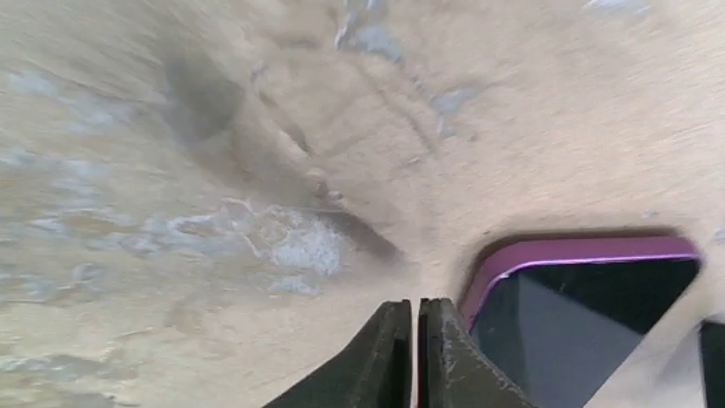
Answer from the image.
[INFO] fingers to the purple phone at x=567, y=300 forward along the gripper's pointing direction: 16 millimeters.
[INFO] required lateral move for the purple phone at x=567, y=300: Right.
